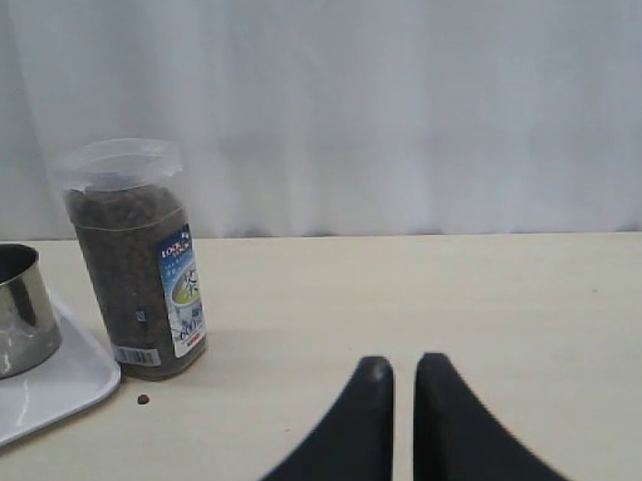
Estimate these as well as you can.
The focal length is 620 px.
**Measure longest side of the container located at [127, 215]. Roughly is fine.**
18 centimetres.

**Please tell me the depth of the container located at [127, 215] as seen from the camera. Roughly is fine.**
41 centimetres.

